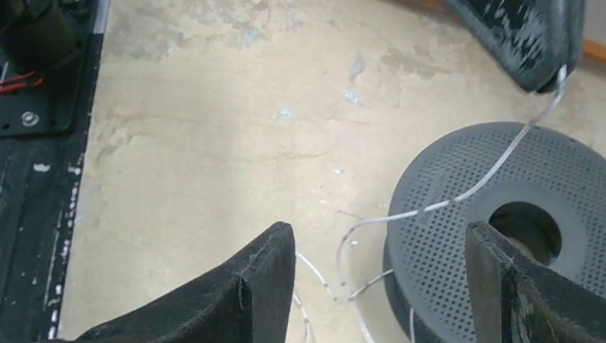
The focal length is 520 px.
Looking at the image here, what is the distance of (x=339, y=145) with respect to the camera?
0.488 m

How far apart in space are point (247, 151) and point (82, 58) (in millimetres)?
201

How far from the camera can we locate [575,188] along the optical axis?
36.9cm

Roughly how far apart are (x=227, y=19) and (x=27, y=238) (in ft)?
0.950

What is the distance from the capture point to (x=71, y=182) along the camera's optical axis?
489 millimetres

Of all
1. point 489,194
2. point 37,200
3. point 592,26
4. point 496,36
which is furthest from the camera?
point 592,26

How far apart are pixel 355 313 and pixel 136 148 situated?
25.3cm

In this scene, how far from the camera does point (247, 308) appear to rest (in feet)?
0.328

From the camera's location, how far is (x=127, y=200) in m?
0.476

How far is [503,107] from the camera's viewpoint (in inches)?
19.50

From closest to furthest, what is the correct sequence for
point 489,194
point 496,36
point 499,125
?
point 496,36 < point 489,194 < point 499,125

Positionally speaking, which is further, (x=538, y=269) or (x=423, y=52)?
(x=423, y=52)

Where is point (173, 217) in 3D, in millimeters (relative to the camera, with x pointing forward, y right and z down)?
(463, -107, 39)

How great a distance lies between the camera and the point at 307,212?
454mm

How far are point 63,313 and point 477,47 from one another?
1.489 ft

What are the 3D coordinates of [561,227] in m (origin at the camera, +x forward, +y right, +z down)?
(0.354, 0.187, 0.041)

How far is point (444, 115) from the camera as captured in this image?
1.628 feet

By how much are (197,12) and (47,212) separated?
261mm

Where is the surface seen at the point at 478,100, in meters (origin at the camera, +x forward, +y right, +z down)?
(0.503, 0.175, -0.072)

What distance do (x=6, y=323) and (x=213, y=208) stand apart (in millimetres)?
170

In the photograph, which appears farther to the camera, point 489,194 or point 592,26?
point 592,26

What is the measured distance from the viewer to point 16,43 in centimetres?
50.9

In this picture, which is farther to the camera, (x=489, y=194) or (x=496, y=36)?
(x=489, y=194)
